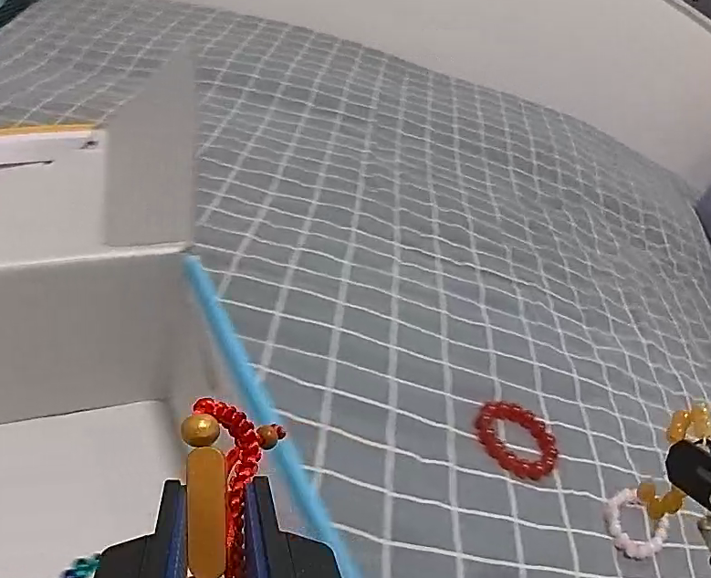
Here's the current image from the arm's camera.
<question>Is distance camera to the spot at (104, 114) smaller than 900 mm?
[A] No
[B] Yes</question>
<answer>[B]</answer>
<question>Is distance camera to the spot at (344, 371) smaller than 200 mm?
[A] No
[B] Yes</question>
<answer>[A]</answer>
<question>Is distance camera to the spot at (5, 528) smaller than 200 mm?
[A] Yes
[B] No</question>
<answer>[B]</answer>
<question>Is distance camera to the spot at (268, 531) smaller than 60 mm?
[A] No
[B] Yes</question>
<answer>[A]</answer>
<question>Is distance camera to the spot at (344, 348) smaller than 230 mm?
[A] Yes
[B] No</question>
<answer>[B]</answer>
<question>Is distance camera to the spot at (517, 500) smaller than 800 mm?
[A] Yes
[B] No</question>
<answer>[A]</answer>
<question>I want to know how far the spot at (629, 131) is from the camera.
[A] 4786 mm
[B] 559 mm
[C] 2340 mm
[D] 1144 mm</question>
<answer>[D]</answer>
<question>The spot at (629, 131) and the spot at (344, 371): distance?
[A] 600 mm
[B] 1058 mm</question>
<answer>[B]</answer>
